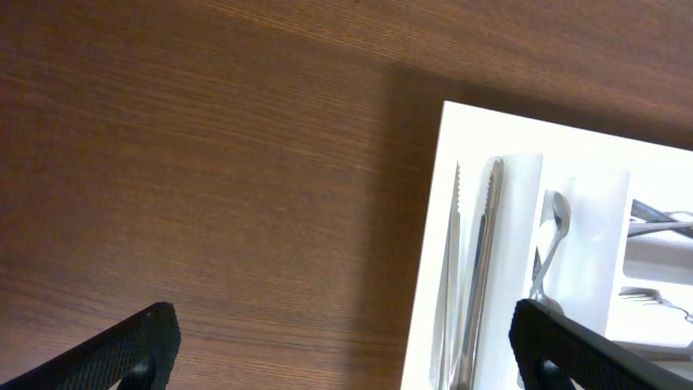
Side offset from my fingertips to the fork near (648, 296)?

29.9 cm to the right

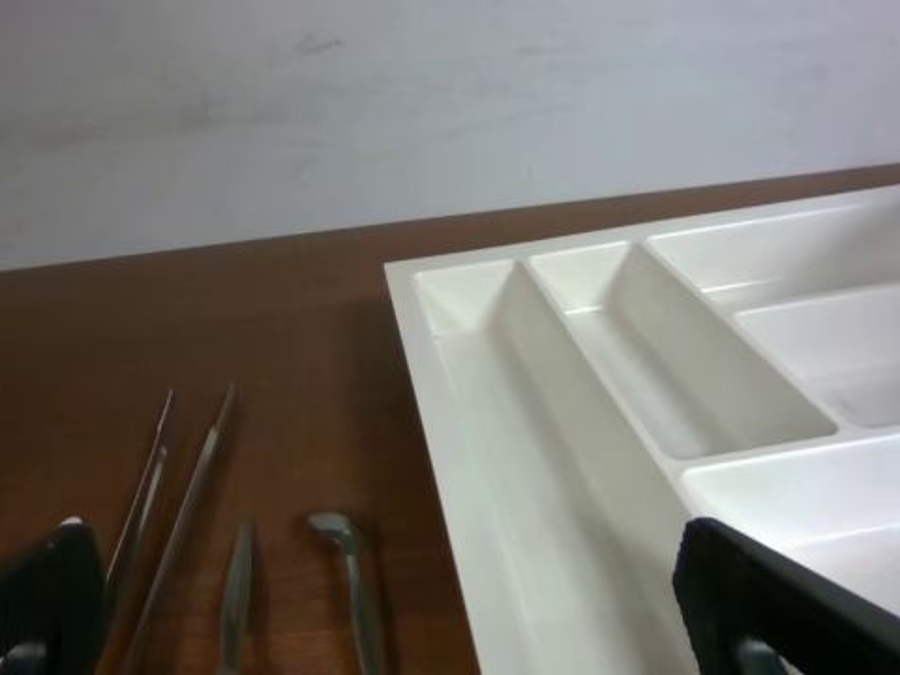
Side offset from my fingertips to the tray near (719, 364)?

18.0 cm to the right

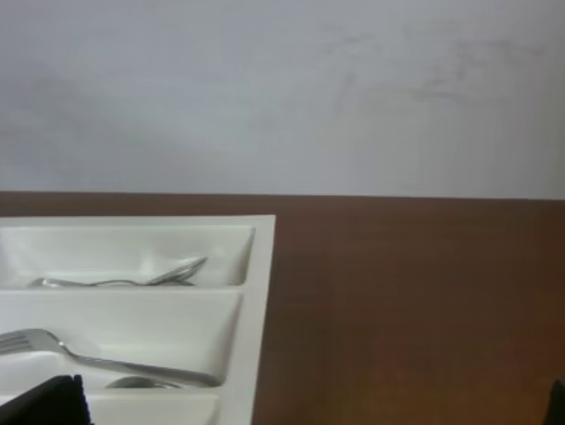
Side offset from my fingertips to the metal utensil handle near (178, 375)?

9.5 cm to the left

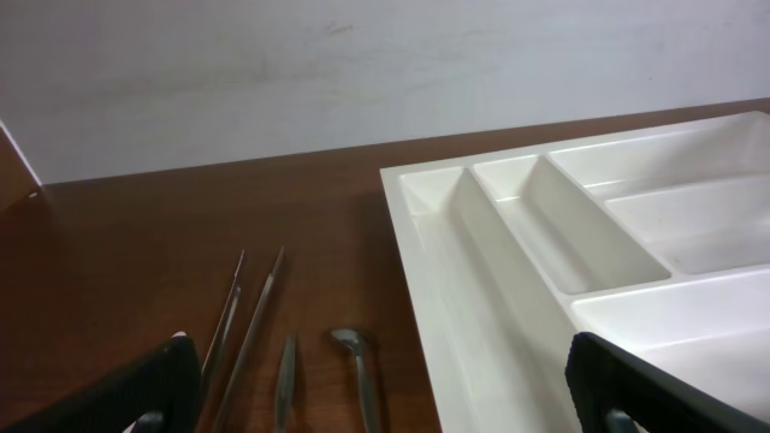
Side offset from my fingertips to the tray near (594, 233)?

18.0 cm to the right

